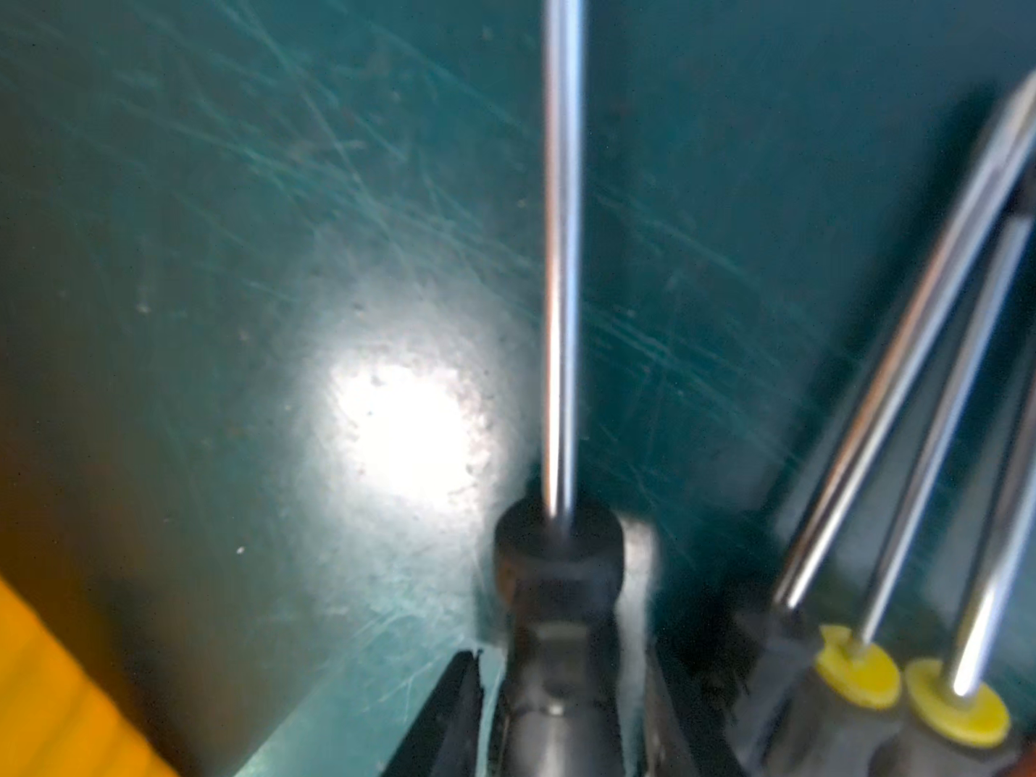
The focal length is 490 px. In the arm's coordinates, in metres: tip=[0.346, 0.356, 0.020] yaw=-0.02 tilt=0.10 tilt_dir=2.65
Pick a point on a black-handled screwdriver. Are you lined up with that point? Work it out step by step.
Black-handled screwdriver: pixel (556, 595)
Going straight down, the gripper lands at: (551, 698)
Gap right in the picture ≈ 0.001 m
Gap up in the picture ≈ 0.032 m
Picture right, in the arm's axes = (cos(yaw), sin(yaw)) = (cos(-0.02), sin(-0.02)) = (1.000, -0.020)
Picture up, in the arm's axes = (-sin(yaw), cos(yaw)) = (0.020, 1.000)
Move = gap right * picture right + gap up * picture up = 0.001 * (1.000, -0.020) + 0.032 * (0.020, 1.000) = (0.002, 0.032) m
New position = tip + move = (0.346, 0.356) + (0.002, 0.032) = (0.348, 0.388) m
Length of the move = sqrt(0.002^2 + 0.032^2) = 0.032 m
Lined up (within 0.02 m)? 0.032 >= 0.02, so no
